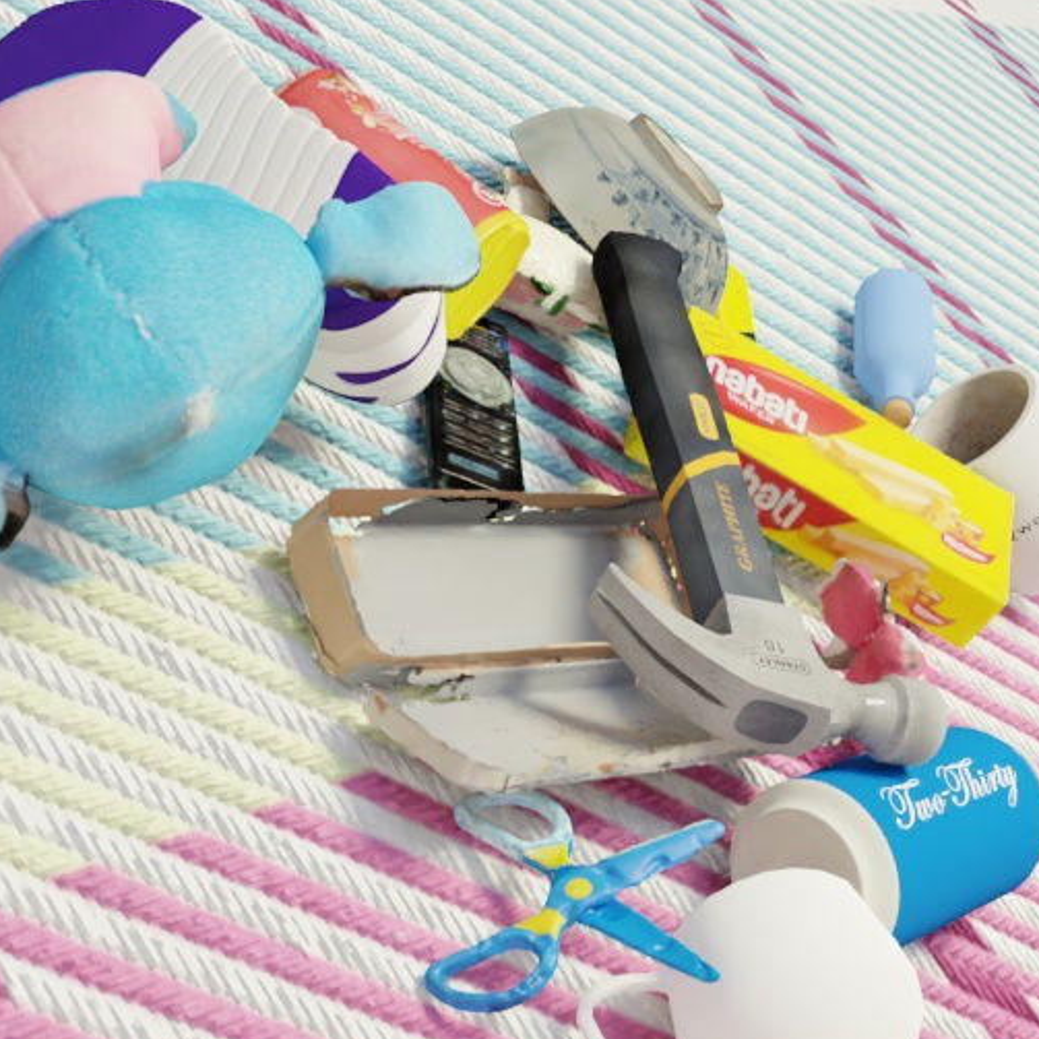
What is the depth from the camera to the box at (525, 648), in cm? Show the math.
Opposite edges: (289, 537), (747, 752)
True size parallel to the image plane ≈ 20.4 cm
Size in pixels = sqrt((747 - 289)^2 + (752 - 537)^2) = 506 px
Focal length ≈ 1900 px
Distance = focal length * true size / size in pixels = 1900 * 20.4 / 506 = 76.6 cm
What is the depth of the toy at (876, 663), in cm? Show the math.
Opposite edges: (834, 570), (923, 760)
True size parallel to the image plane ≈ 9.8 cm
Size in pixels = sqrt((923 - 834)^2 + (760 - 570)^2) = 210 px
Distance = focal length * true size / size in pixels = 1900 * 9.8 / 210 = 88.7 cm
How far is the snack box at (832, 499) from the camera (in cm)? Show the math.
Opposite edges: (689, 322), (1011, 516)
True size parallel to the image plane ≈ 18.8 cm
Size in pixels = sqrt((1011 - 689)^2 + (516 - 322)^2) = 376 px
Distance = focal length * true size / size in pixels = 1900 * 18.8 / 376 = 95.0 cm
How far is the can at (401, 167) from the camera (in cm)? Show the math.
Opposite edges: (310, 70), (482, 317)
True size parallel to the image plane ≈ 13.7 cm
Size in pixels = sqrt((482 - 310)^2 + (317 - 70)^2) = 301 px
Distance = focal length * true size / size in pixels = 1900 * 13.7 / 301 = 86.5 cm
